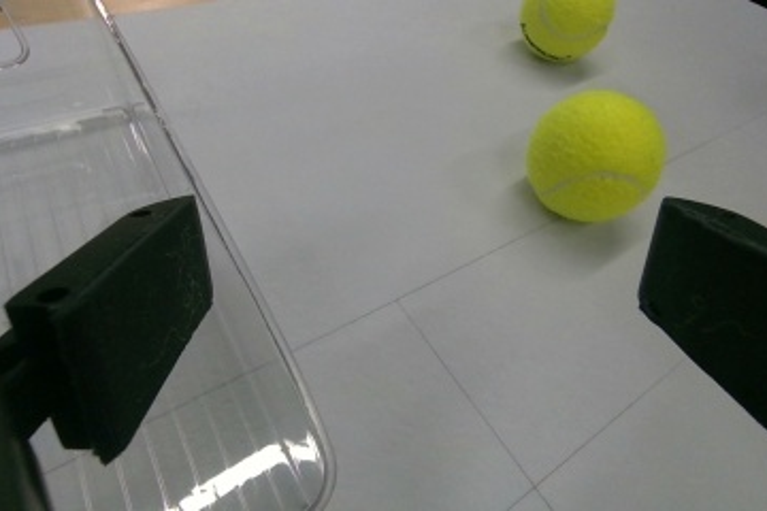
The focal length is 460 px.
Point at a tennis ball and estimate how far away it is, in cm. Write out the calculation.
Position in the image: (597, 143)
Edges: (595, 90), (595, 220)
Size in the image = 220 - 90 = 130 px
Physical size ≈ 6.2 cm
Depth = focal length · physical size / size in the image = 460 · 6.2 / 130 = 21.9 cm
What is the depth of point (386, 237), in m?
0.22
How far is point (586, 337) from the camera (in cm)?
20.6
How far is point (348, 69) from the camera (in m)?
0.32
